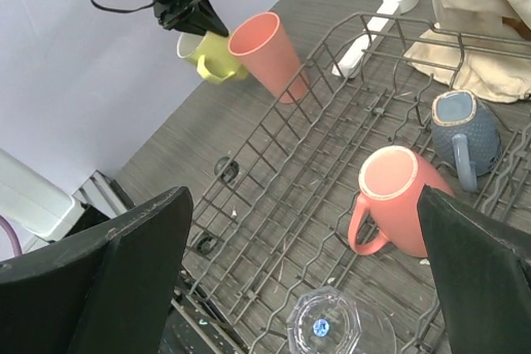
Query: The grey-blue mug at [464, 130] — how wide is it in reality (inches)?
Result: 2.5
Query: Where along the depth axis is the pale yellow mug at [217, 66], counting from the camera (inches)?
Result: 25.3
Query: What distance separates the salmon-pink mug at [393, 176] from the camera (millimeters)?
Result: 358
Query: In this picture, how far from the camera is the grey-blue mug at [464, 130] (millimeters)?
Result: 386
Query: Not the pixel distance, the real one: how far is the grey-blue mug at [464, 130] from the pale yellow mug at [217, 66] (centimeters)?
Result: 40.6
